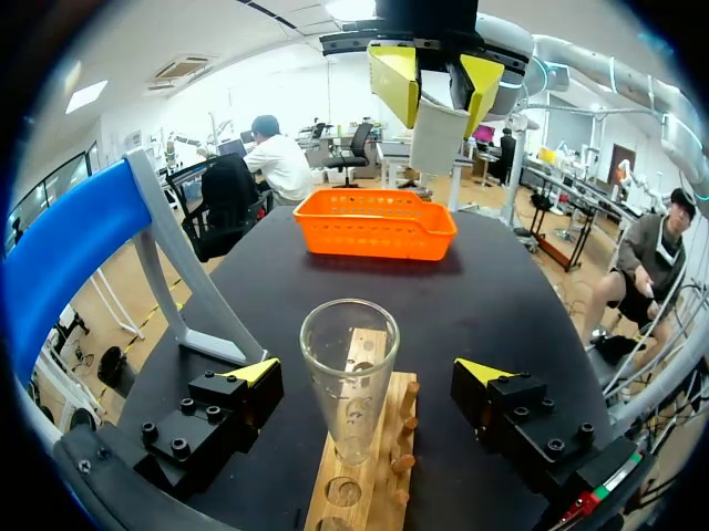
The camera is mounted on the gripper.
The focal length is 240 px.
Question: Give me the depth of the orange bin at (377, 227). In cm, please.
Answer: Around 38.9 cm.

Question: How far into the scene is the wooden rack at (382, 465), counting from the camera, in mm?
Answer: Around 158 mm.

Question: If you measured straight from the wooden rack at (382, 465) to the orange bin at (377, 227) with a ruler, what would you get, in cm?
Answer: Around 34.0 cm.

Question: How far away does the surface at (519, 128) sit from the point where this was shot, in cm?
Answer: Around 147.6 cm.

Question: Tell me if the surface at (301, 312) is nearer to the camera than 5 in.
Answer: No.

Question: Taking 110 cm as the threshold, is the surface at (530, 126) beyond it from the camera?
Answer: Yes.

